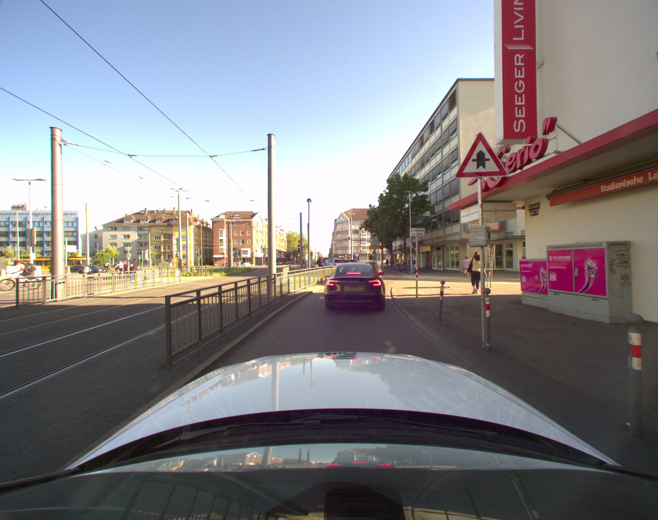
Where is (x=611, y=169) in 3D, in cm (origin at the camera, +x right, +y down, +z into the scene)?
(602, -191, 533)

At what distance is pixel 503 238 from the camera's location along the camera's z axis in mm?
22930

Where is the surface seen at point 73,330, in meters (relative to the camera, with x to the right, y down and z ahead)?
(-5.54, 1.52, 5.24)

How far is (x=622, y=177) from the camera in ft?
16.4

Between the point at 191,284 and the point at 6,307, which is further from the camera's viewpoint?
the point at 191,284

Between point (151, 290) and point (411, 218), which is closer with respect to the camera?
point (151, 290)

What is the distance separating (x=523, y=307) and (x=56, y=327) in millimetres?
11603

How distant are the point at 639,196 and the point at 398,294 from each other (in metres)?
7.04

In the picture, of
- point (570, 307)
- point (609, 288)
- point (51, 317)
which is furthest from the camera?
point (51, 317)

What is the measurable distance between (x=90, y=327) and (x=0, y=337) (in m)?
1.30

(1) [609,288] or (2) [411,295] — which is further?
(2) [411,295]

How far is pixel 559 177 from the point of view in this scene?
5.91 metres

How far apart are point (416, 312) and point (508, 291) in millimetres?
6469

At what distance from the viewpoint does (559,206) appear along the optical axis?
6765mm

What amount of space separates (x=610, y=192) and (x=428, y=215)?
95.5 feet

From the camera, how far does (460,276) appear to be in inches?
824

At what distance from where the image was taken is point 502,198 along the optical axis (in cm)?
783

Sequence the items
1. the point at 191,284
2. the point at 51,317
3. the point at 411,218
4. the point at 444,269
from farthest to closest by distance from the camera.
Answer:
the point at 444,269, the point at 411,218, the point at 191,284, the point at 51,317

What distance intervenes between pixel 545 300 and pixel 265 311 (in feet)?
25.7

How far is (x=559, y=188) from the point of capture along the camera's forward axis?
675 cm

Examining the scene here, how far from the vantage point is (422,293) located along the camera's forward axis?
1063cm

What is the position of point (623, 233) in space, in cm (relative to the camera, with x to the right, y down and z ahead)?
(626, -53, 532)

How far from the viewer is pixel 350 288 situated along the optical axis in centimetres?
695
